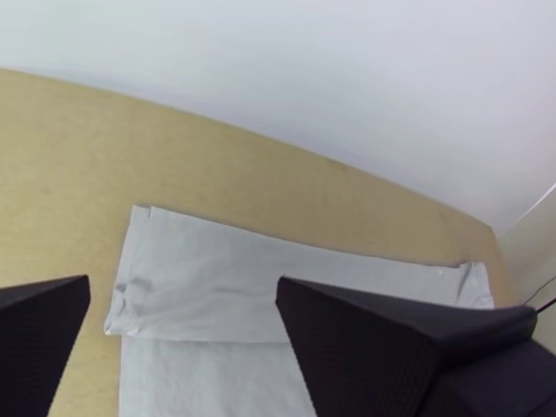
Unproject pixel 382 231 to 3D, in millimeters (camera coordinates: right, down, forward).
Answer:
(175, 38, 557)

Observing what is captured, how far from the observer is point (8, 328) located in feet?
0.168

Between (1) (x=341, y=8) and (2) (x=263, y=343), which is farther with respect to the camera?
(1) (x=341, y=8)

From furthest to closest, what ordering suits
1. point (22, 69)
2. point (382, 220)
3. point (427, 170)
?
point (427, 170) → point (382, 220) → point (22, 69)

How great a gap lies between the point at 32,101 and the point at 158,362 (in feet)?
1.158

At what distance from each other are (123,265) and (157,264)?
34 millimetres

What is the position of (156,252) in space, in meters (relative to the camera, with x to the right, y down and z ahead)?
(-0.120, 0.045, 0.330)

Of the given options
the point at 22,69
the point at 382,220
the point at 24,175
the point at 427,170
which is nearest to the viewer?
the point at 24,175

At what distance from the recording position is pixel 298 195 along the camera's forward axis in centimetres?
49.6

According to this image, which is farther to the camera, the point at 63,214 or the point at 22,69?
the point at 22,69

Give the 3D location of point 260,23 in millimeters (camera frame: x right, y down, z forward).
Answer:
(-10, -239, 408)

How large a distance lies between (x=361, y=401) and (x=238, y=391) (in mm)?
265

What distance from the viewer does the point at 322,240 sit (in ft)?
1.530

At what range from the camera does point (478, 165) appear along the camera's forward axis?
0.730 metres

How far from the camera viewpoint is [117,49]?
39.2cm

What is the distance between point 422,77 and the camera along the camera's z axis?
1.699 ft

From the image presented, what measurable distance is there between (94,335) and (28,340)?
9.07 inches

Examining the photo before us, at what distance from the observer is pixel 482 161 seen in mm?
721

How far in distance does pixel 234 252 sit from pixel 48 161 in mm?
232

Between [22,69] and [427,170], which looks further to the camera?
[427,170]

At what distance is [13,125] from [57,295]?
367 millimetres

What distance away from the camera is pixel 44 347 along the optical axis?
66 mm

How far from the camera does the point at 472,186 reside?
0.794 m
